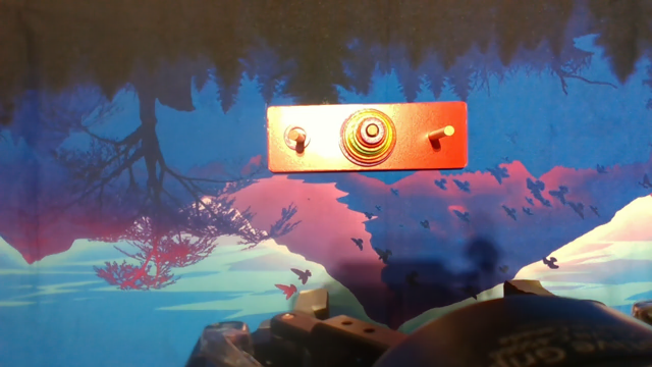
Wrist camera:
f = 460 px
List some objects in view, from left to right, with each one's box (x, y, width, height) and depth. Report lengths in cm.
red rectangular block: [267, 102, 201, 71]; 39.3 cm
stacked ring: [340, 109, 56, 57]; 35.6 cm

